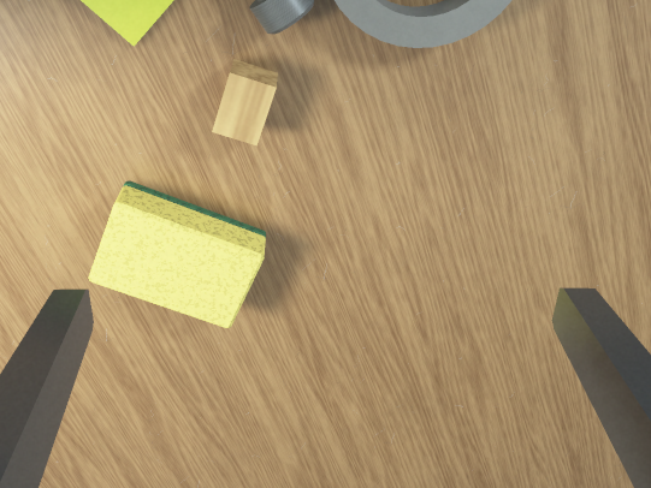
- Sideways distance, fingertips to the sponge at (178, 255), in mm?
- 73 mm left
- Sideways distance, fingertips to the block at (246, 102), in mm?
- 29 mm left
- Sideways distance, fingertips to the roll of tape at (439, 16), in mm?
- 74 mm right
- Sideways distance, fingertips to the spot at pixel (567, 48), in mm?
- 153 mm right
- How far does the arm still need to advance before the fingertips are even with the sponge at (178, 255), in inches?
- 9.2 in
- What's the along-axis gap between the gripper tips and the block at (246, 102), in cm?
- 24.0 cm
